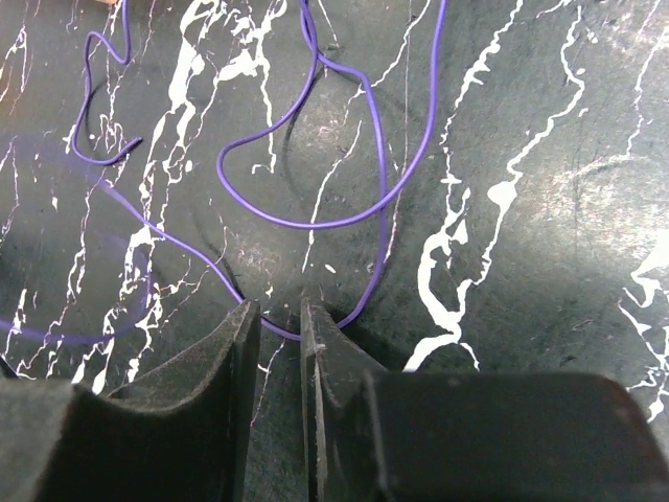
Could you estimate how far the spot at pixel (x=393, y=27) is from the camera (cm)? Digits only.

14.9

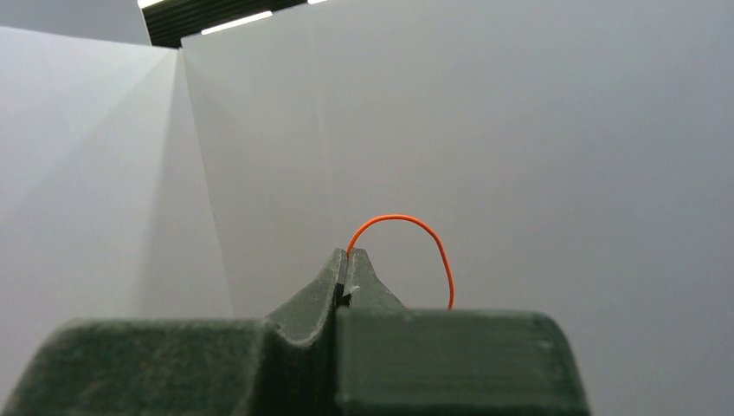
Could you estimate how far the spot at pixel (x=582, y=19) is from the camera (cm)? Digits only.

56.6

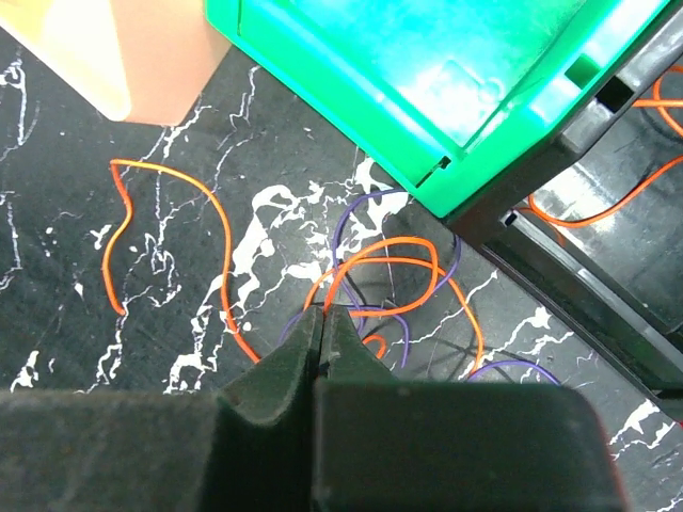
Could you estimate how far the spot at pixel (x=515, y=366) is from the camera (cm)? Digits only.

21.6

